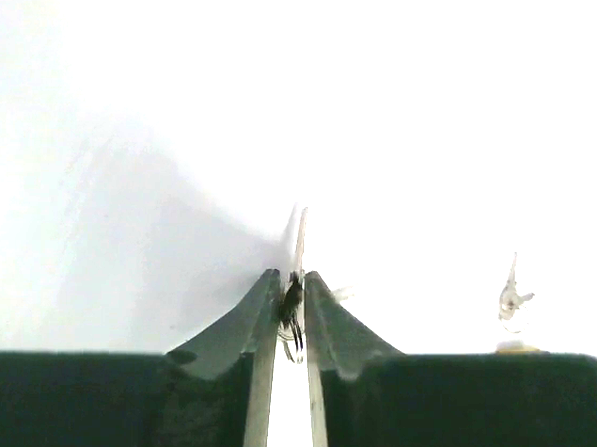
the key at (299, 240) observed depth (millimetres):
153
